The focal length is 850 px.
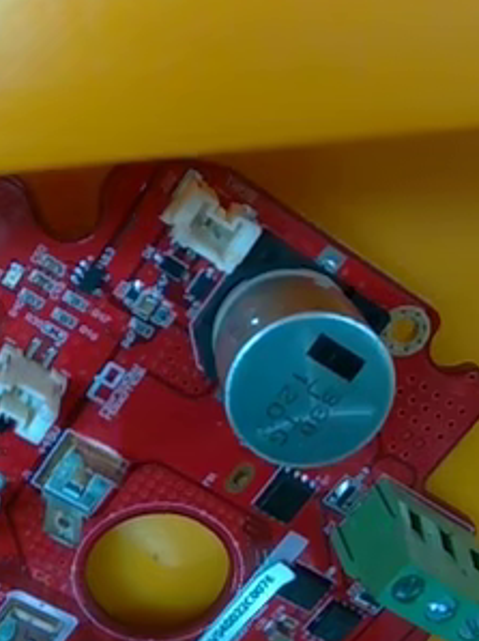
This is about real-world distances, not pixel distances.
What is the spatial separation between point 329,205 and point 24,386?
0.039m

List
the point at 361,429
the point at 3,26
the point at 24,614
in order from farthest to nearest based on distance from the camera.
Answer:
the point at 24,614
the point at 361,429
the point at 3,26

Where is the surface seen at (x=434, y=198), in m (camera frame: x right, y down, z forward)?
(0.022, -0.013, 0.096)

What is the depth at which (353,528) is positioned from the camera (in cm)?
10.1

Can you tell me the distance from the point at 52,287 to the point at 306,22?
0.199 ft

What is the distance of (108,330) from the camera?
91 mm

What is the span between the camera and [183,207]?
0.269 ft

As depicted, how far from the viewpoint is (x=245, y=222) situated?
83 mm

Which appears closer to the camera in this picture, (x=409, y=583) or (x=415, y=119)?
(x=415, y=119)

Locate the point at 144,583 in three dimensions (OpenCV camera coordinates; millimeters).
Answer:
(-12, 34, 108)

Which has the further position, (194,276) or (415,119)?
(194,276)

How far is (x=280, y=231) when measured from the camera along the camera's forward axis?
9.0 centimetres

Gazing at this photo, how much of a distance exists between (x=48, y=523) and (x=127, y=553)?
0.015m

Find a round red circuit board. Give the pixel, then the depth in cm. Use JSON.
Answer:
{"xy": [5, 381], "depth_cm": 8.4}

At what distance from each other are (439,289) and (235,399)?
0.109 feet

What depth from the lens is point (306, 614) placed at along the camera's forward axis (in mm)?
109

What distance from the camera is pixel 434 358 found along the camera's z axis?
102 millimetres

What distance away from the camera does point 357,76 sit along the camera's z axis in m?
0.035
